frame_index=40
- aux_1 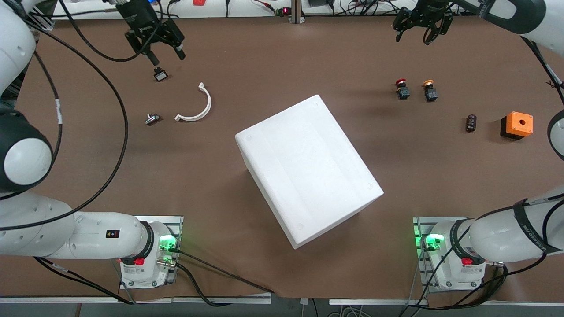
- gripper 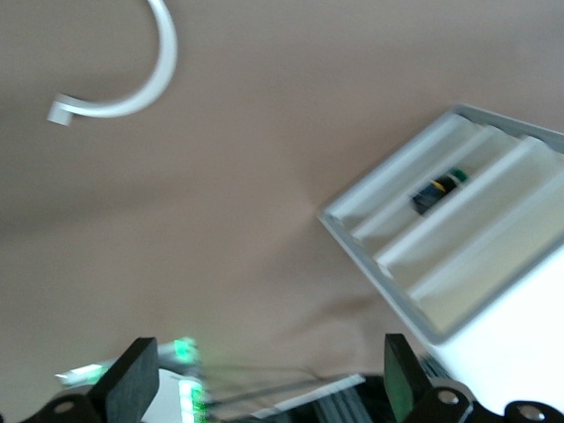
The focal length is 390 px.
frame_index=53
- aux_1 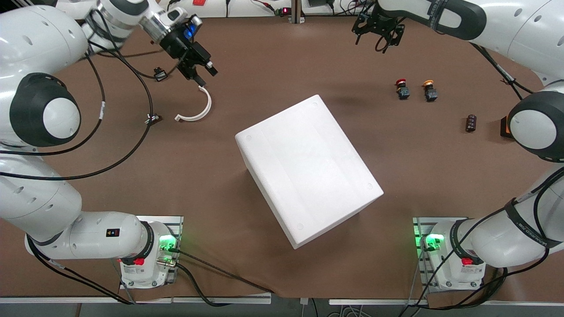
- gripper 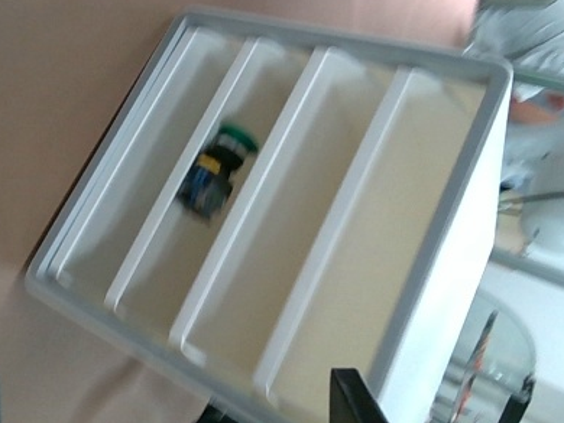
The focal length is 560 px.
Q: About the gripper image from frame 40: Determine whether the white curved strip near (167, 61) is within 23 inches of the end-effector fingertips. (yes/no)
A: Yes
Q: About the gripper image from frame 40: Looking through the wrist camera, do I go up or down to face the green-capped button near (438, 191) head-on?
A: Up
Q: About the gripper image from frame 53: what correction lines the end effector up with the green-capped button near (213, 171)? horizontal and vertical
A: Right 0.7 inches; up 1.5 inches
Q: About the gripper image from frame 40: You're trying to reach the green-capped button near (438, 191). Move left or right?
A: Right
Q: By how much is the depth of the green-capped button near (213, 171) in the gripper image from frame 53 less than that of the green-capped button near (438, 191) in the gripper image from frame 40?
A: 2.9 inches
